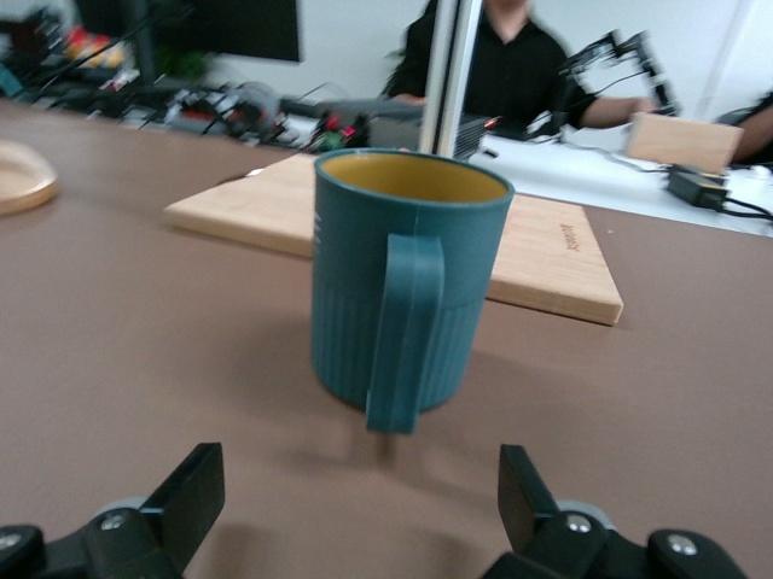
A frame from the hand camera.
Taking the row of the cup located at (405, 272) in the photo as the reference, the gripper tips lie below it.
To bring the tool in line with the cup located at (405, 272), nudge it right.
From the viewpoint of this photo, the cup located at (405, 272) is 0.15 m away.
